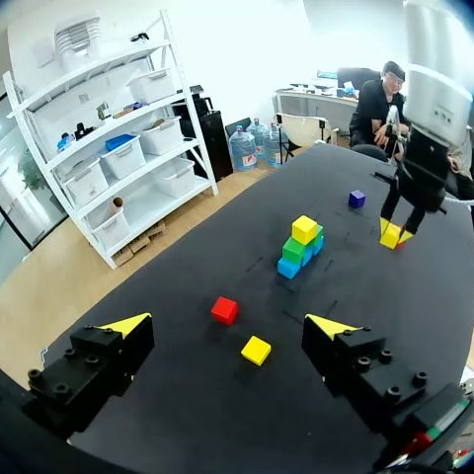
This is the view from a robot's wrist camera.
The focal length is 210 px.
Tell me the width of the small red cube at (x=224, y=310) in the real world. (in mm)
roughly 37 mm
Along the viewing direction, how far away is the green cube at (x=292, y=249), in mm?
roughly 321 mm
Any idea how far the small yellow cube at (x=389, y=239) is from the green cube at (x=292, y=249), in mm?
roughly 183 mm
